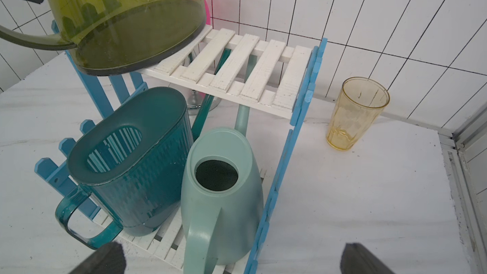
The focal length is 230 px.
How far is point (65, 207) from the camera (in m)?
0.25
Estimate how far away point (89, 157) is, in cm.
27.5
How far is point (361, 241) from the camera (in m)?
0.40
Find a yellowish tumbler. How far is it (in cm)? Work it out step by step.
Position in the image: (363, 112)
Endpoints: (337, 100), (370, 126)
Span in the image = sqrt((370 - 337)^2 + (126 - 100)^2) = 42 px
Real span: about 7.9 cm
Depth = focal length * real span / span in the image = 230 * 7.9 / 42 = 43.3 cm
